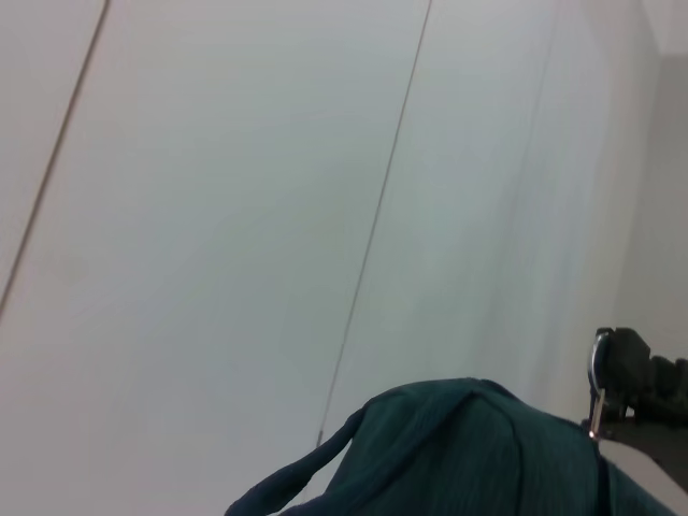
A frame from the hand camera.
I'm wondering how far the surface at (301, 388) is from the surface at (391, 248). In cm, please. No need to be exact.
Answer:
Around 20 centimetres, point to point.
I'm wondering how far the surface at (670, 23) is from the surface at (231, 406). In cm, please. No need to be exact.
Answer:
Around 157 centimetres, point to point.
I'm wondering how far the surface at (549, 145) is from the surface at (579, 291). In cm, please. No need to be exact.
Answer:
Around 37 centimetres, point to point.
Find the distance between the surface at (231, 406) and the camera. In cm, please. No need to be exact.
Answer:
Depth: 59 centimetres.
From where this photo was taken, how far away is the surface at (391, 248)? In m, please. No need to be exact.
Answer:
Maybe 0.77 metres.
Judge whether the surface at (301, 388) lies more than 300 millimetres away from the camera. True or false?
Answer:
True.
